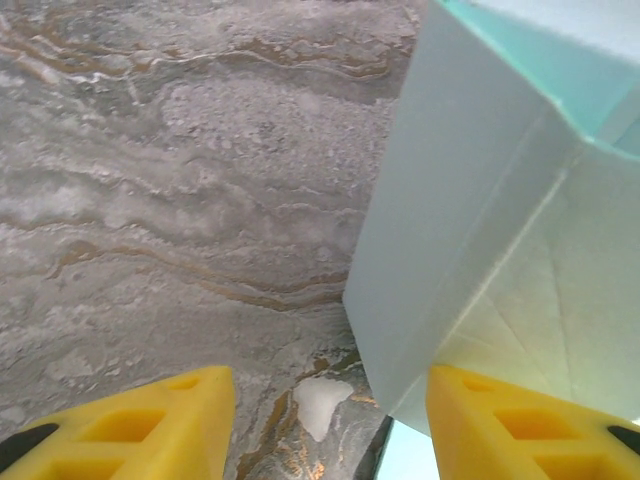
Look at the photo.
**Question:** The surface at (x=45, y=27) nearer to the lens than the surface at (x=464, y=123)?
[A] No
[B] Yes
**Answer:** A

**Question:** what's the gap in depth from the surface at (x=153, y=329) to the surface at (x=416, y=27)
[A] 56 millimetres
[B] 244 millimetres
[C] 117 millimetres
[D] 508 millimetres
**Answer:** C

**Question:** Which is the far one, the surface at (x=506, y=177) or the surface at (x=315, y=88)?
[A] the surface at (x=506, y=177)
[B] the surface at (x=315, y=88)
**Answer:** B

**Question:** The surface at (x=169, y=421) — depth?
[A] 31 millimetres
[B] 65 millimetres
**Answer:** B

